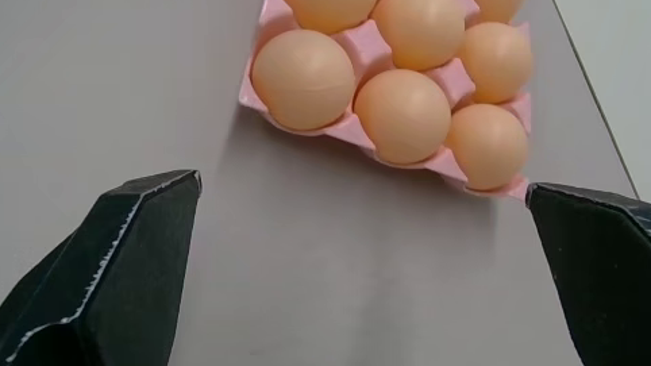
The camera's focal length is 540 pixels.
How wide is the egg located at (400, 107), so I know how far to open the claw?

about 0.035 metres

Range to the egg located at (400, 107)?

about 0.211 metres

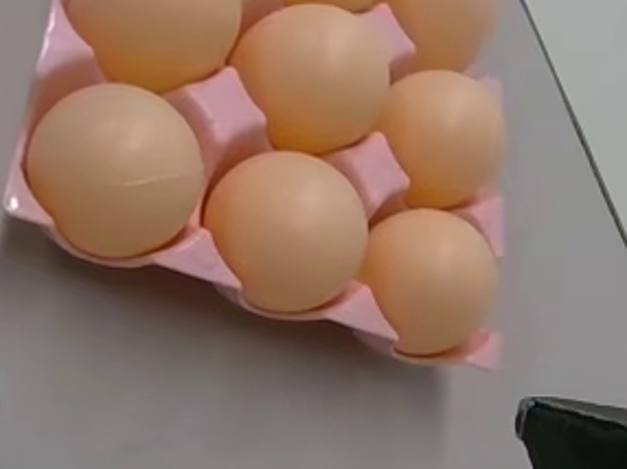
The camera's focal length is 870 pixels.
Range to the egg located at (112, 163)?

about 0.187 metres

